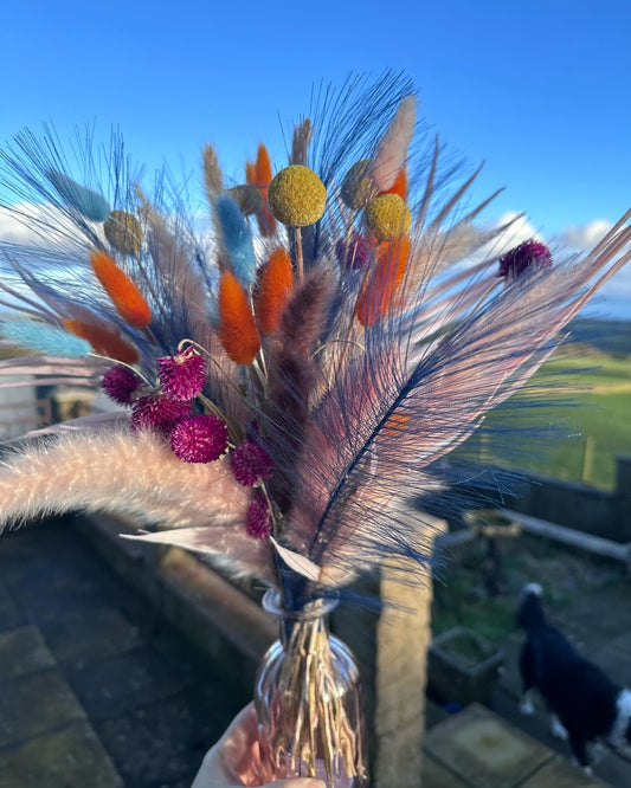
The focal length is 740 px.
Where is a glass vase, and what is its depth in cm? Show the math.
Location: (309, 702)
Endpoints: (276, 593), (328, 787)
Size in pixels = √((328 - 276)² + (787 - 593)²) = 201 px
Real size ≈ 10.9 cm
Depth = focal length × real size / size in pixels = 740 × 10.9 / 201 = 40.1 cm
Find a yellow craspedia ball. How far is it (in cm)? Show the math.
Location: (297, 197)
Endpoints: (293, 165), (301, 226)
Size in pixels = √((301 - 293)² + (226 - 165)²) = 62 px
Real size ≈ 2.6 cm
Depth = focal length × real size / size in pixels = 740 × 2.6 / 62 = 31.0 cm
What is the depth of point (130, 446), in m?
0.327
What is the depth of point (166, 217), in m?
0.363
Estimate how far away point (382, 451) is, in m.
0.311
